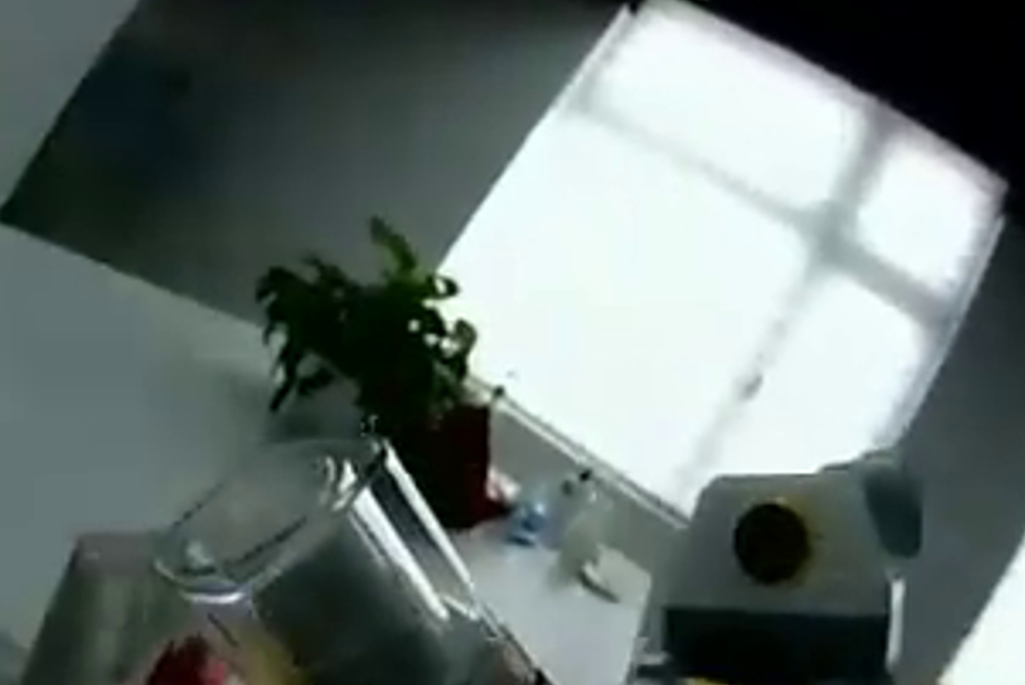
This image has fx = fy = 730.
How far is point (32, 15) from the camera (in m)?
2.156
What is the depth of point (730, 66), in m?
2.609
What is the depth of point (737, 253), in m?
2.505
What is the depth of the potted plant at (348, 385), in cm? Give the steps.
Actual size ≈ 31.4 cm
Opposite edges: (272, 399), (467, 365)
Size in the image = √((467 − 272)² + (399 − 365)²) = 198 px
Depth = focal length × actual size ÷ size in the image = 730 × 31.4 ÷ 198 = 115.8 cm
